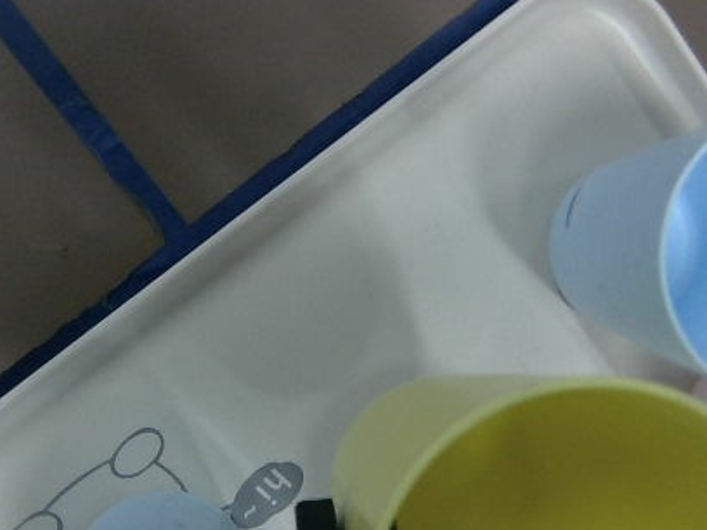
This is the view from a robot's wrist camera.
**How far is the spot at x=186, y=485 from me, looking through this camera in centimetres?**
About 25.8 cm

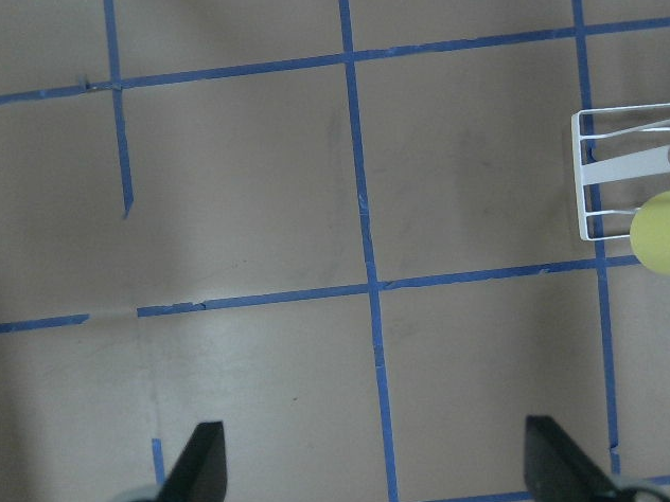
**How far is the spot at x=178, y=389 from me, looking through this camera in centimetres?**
About 52.2 cm

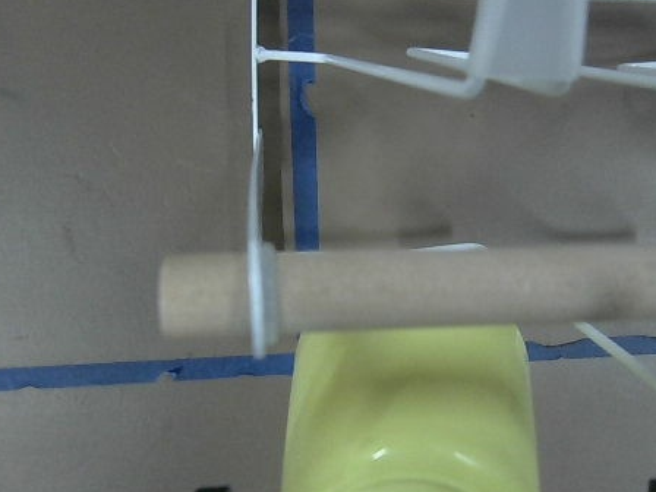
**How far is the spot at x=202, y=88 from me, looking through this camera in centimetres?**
About 26.5 cm

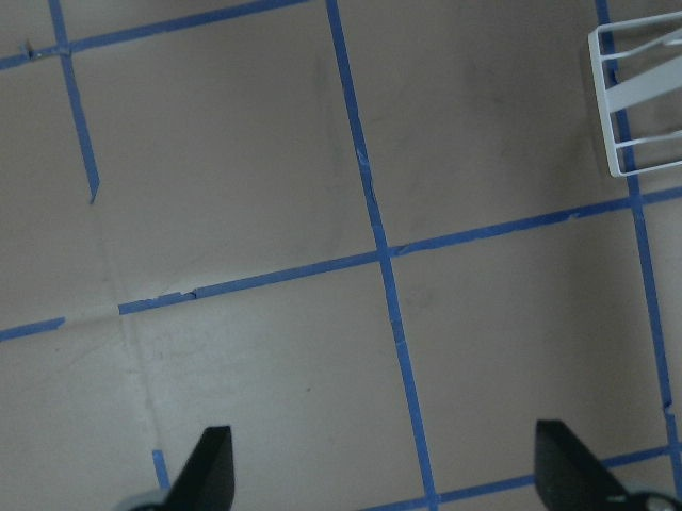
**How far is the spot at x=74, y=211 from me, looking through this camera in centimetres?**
About 45.1 cm

